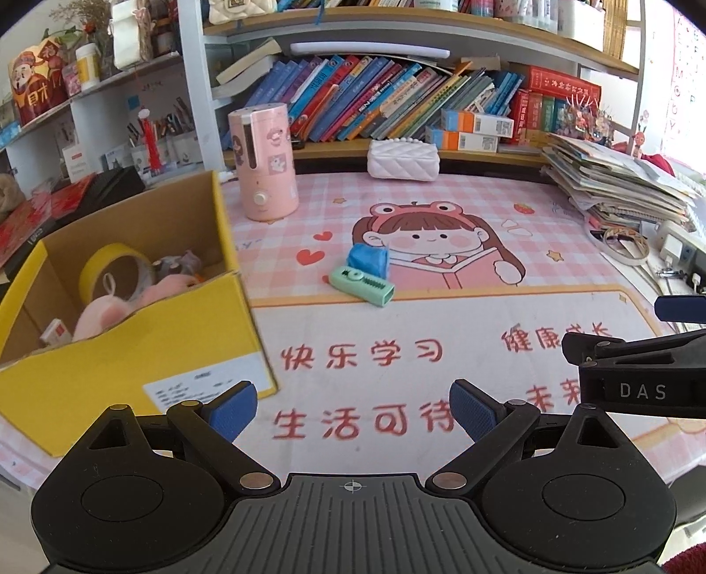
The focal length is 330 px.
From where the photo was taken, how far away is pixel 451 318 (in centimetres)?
30.4

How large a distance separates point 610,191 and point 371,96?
1.590 ft

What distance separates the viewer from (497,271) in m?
0.36

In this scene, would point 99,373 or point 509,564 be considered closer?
point 509,564

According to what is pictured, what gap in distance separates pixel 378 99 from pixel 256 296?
49.8cm

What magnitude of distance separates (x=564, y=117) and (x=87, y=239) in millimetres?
870

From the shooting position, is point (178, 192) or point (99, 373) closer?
point (99, 373)

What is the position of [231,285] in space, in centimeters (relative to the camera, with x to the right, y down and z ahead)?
(-6.7, -1.1, 17.2)

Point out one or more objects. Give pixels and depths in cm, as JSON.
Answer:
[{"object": "bookshelf", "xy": [397, 101], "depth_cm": 58.6}, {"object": "pink mat", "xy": [441, 335], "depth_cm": 28.9}, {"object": "pink cylindrical appliance", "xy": [264, 165], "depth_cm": 40.2}, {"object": "open yellow box", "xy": [133, 353], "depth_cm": 16.5}, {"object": "white quilted pouch", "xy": [404, 160], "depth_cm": 51.6}]

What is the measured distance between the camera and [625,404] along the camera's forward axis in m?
0.10

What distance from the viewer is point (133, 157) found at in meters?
0.70

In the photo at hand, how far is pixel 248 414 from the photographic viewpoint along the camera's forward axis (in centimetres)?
12.5

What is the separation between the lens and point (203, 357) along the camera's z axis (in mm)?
193

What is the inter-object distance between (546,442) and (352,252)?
29.1 cm

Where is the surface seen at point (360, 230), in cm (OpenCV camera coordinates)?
(0.8, -9.8, 42.8)

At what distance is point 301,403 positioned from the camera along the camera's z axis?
24.3 centimetres

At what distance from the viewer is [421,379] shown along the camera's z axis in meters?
0.26

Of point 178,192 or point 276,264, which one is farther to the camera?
point 276,264
